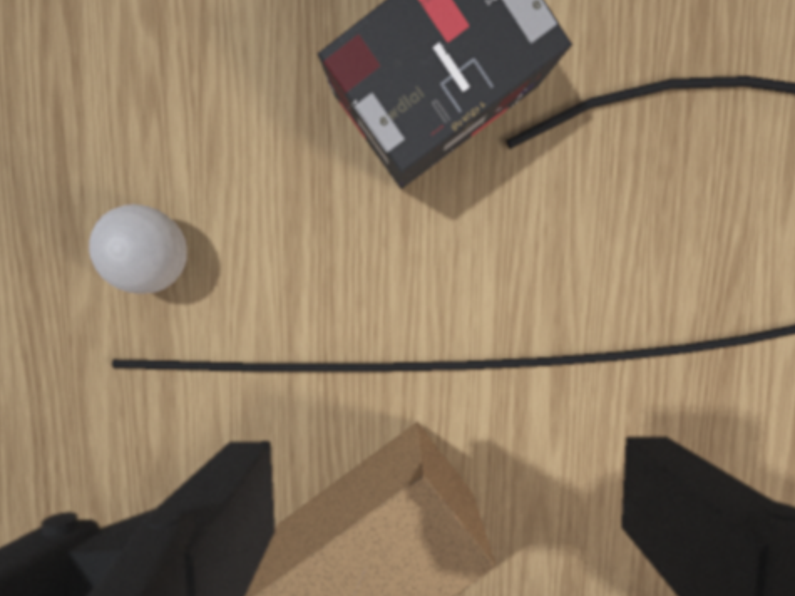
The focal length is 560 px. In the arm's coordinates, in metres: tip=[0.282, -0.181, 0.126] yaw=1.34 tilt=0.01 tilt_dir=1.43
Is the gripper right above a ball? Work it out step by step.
Ball: pixel (138, 248)
Spot straight below the gripper: (420, 359)
Error right in the image ~ -0.120 m
Error up in the image ~ 0.056 m
Image right, in the arm's axes = (cos(yaw), sin(yaw)) = (cos(1.34), sin(1.34)) = (0.229, 0.973)
Image up, in the arm's axes = (-sin(yaw), cos(yaw)) = (-0.973, 0.229)
Move = error right * image right + error up * image up = -0.120 * (0.229, 0.973) + 0.056 * (-0.973, 0.229) = (-0.082, -0.104) m
Target = tip + move = (0.282, -0.181) + (-0.082, -0.104) = (0.200, -0.285) m
Length of the move = sqrt((-0.082)**2 + (-0.104)**2) = 0.132 m
Lined up (within 0.02 m)? 0.132 >= 0.02, so no
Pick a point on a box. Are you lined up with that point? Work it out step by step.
Box: pixel (369, 558)
Spot straight below the gripper: (420, 359)
Error right in the image ~ -0.024 m
Error up in the image ~ -0.065 m
Image right, in the arm's axes = (cos(yaw), sin(yaw)) = (cos(1.34), sin(1.34)) = (0.229, 0.973)
Image up, in the arm's axes = (-sin(yaw), cos(yaw)) = (-0.973, 0.229)
Move = error right * image right + error up * image up = -0.024 * (0.229, 0.973) + (-0.065) * (-0.973, 0.229) = (0.058, -0.038) m
Target = tip + move = (0.282, -0.181) + (0.058, -0.038) = (0.340, -0.219) m
Length of the move = sqrt(0.058**2 + (-0.038)**2) = 0.069 m
Lined up (within 0.02 m)? 0.069 >= 0.02, so no
